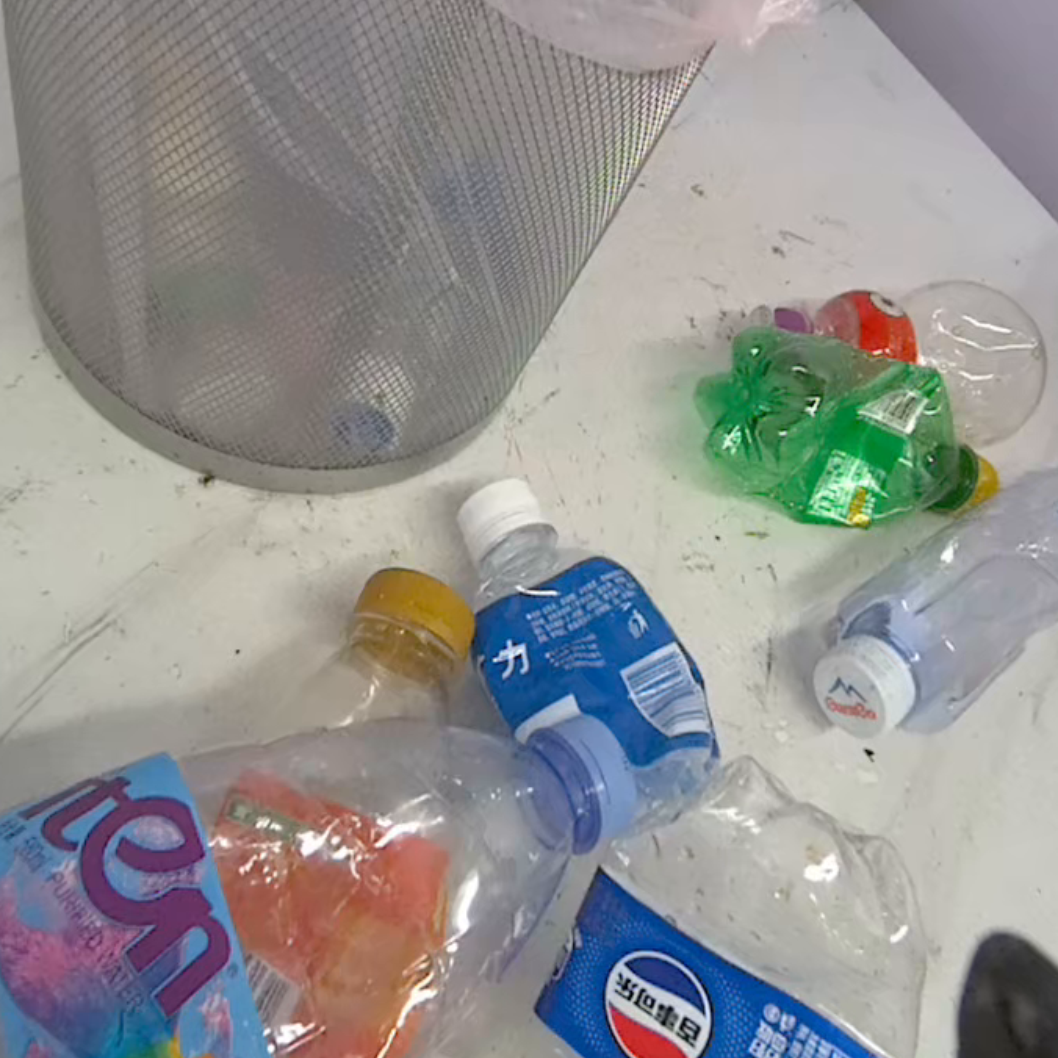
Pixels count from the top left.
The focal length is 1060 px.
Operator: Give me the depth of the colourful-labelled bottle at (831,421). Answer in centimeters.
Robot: 44.5 cm.
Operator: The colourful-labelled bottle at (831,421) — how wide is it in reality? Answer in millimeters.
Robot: Roughly 75 mm.
